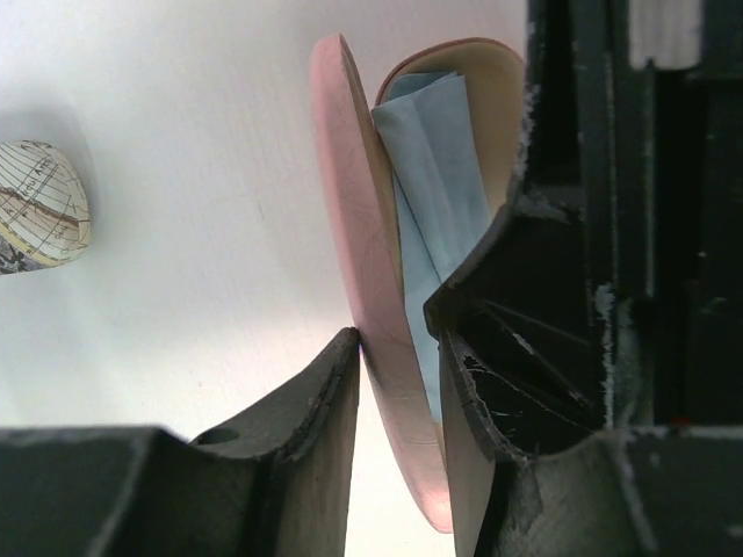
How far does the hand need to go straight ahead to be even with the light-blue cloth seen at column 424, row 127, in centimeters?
about 7.8 centimeters
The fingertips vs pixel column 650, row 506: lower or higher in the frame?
higher
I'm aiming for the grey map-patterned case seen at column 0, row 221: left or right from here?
left
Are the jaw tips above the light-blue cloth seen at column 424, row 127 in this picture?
no
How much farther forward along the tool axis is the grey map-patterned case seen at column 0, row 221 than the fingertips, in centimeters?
about 8.2 centimeters
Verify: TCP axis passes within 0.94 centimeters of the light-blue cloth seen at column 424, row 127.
no
